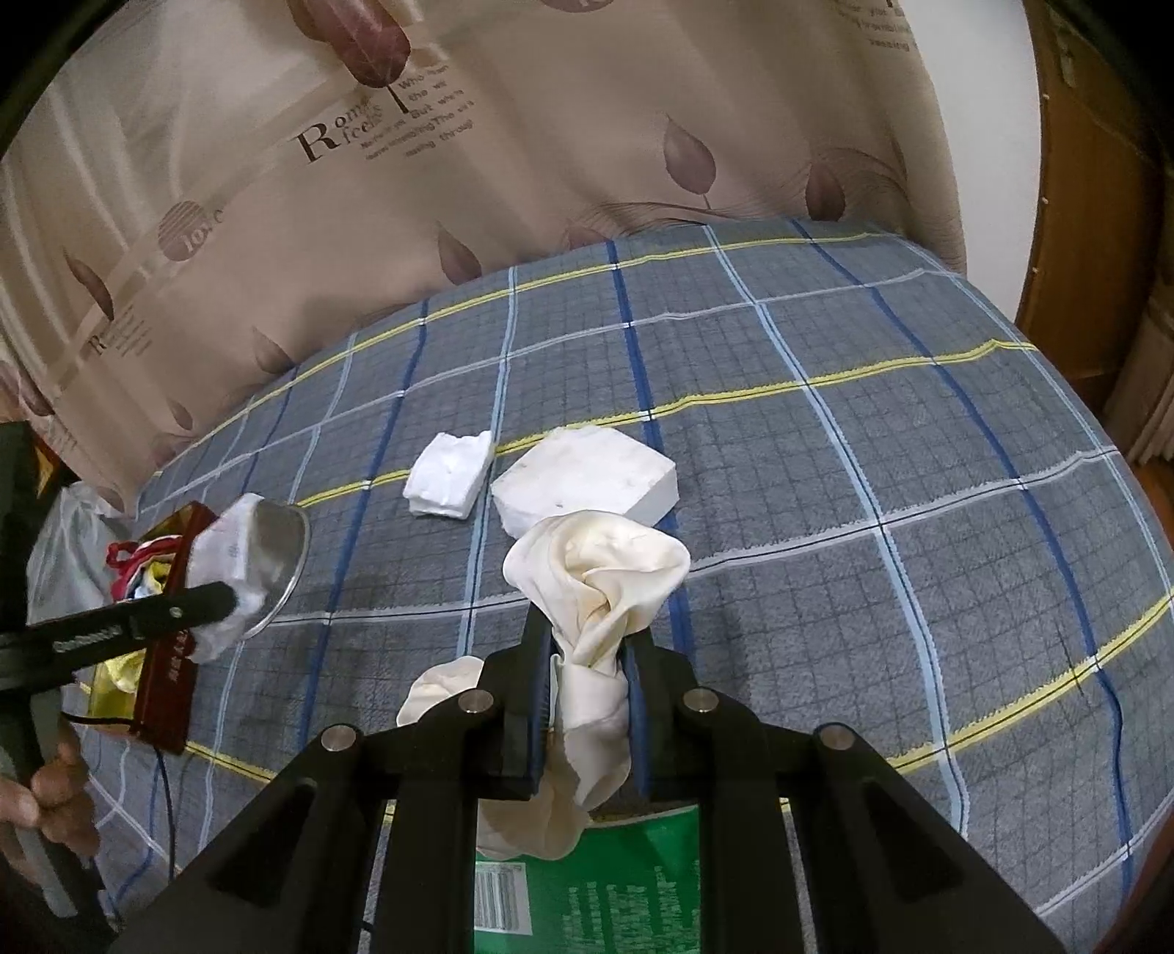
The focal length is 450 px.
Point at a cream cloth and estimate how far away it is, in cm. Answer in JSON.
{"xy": [601, 574], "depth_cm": 11.2}
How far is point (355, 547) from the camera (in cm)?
27.6
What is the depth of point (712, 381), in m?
0.274
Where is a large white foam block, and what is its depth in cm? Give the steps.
Position in the image: (580, 468)
Opposite edges: (490, 487), (675, 470)
Apparent span = √((675 - 490)² + (487 - 470)²) = 186 px
True span ≈ 9.3 cm
Depth = focal length × true span / apparent span = 450 × 9.3 / 186 = 22.5 cm
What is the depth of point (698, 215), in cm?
40.8
